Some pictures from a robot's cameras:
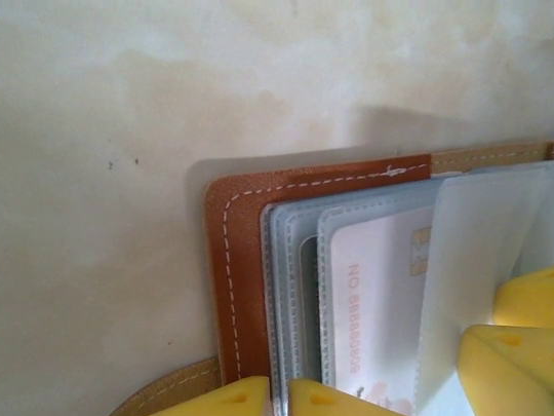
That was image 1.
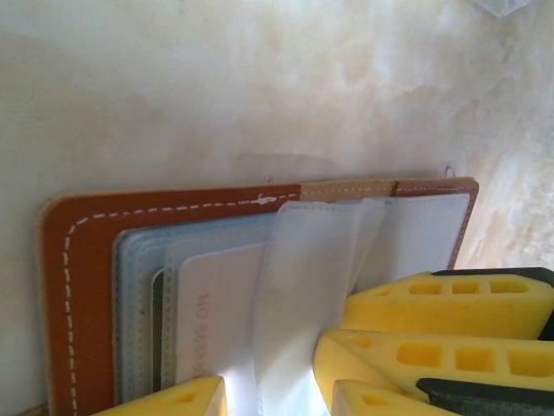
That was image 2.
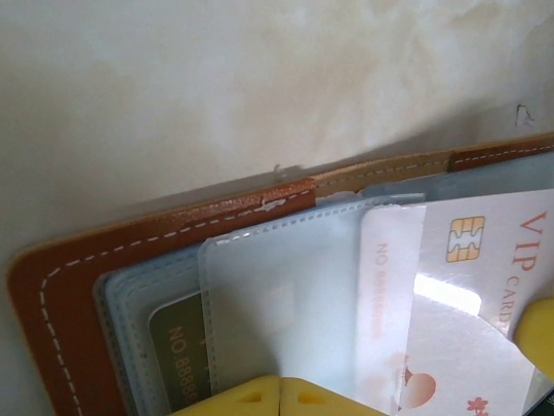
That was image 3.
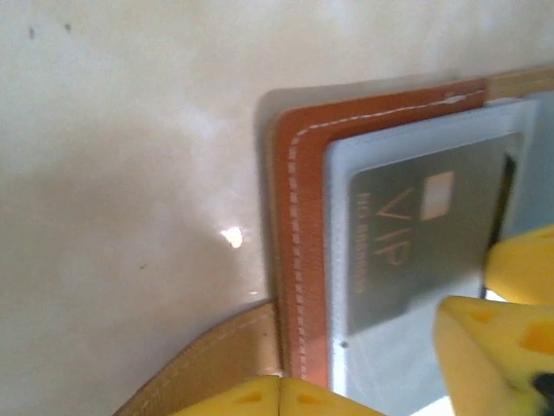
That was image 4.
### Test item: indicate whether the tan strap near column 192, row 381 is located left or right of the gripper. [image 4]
left

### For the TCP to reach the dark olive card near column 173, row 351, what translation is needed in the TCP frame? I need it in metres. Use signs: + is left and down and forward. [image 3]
+0.020, -0.023, -0.011

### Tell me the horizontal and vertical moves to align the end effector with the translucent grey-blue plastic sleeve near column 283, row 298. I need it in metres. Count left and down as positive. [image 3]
-0.001, -0.026

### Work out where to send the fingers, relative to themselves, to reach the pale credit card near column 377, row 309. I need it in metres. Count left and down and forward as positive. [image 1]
-0.023, -0.017, +0.010

